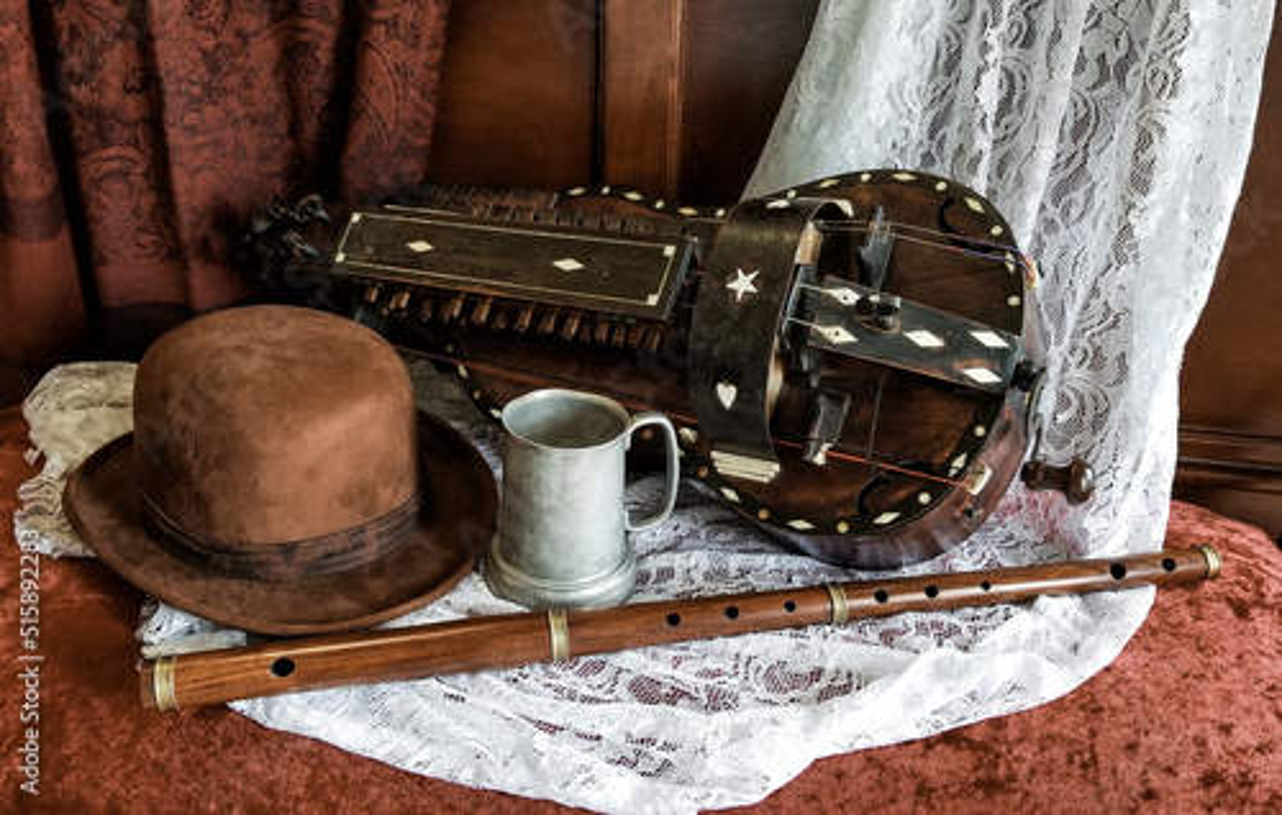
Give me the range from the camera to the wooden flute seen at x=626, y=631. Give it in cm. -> 81.8 cm
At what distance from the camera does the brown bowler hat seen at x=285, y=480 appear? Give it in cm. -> 80.1 cm
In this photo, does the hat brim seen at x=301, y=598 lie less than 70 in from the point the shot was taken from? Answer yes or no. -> yes
